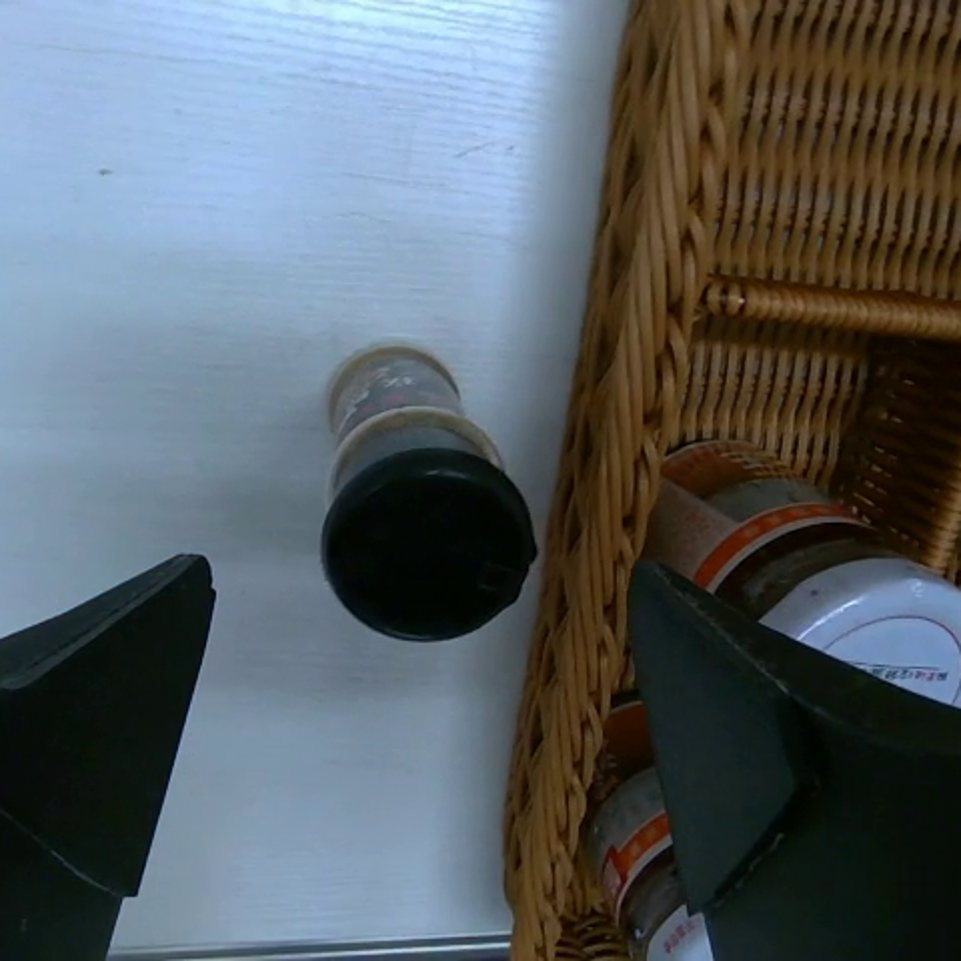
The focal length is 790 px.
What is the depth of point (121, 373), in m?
0.230
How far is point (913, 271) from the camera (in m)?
0.244
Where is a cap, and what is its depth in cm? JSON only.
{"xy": [429, 531], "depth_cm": 14.6}
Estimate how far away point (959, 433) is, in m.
0.215
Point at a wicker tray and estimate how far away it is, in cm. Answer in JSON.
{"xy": [829, 261], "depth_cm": 23.9}
